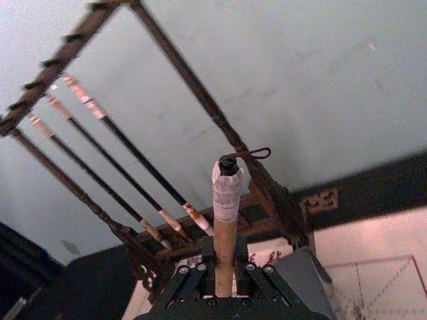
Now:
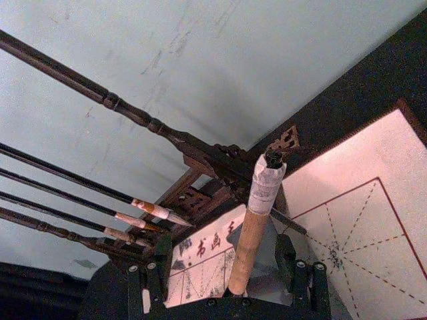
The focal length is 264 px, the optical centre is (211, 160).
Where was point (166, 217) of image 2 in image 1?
[205, 228]
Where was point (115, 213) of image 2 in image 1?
[161, 208]
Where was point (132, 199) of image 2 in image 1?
[185, 202]
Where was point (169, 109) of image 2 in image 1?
hidden
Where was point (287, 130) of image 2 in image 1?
[328, 191]
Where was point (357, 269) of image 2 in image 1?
out of view
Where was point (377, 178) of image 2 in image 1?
[412, 256]
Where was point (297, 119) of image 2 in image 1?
[339, 185]
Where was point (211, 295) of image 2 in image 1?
hidden
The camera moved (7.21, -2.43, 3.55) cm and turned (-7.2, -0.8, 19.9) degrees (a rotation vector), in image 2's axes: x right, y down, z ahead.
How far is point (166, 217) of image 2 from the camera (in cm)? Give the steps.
In image 1: (205, 228)
Lens distortion: small
Without the rotation = (205, 228) rotated by (7.2, 0.8, -19.9) degrees = (226, 192)
Shift in x = 226 − 166 = 60 px
Pixels from centre = 226 − 211 = 15 px
Depth = (focal length × move right − pixels from centre × move ahead) / shift = (264 × 7.21 − 15 × 3.55) / 60 = (1903.44 − 53.25) / 60 = 1850.19 / 60 = 30.8 cm
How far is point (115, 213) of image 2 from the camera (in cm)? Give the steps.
In image 1: (161, 208)
Lens distortion: small
Without the rotation = (161, 208) rotated by (7.2, 0.8, -19.9) degrees = (179, 188)
Shift in x = 179 − 115 = 64 px
Pixels from centre = 179 − 211 = -32 px
Depth = (focal length × move right − pixels from centre × move ahead) / shift = (264 × 7.21 − (-32) × 3.55) / 64 = (1903.44 − (-113.6)) / 64 = 2017.04 / 64 = 31.5 cm
